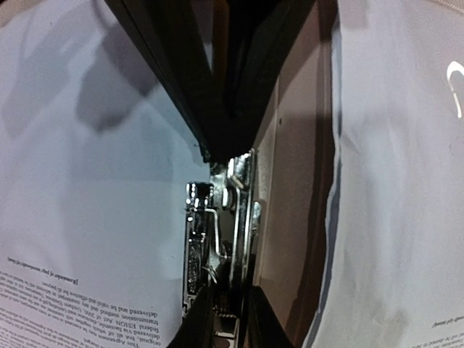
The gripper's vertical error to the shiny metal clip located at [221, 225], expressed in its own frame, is 3 centimeters up.
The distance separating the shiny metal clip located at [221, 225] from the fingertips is 3 centimeters.
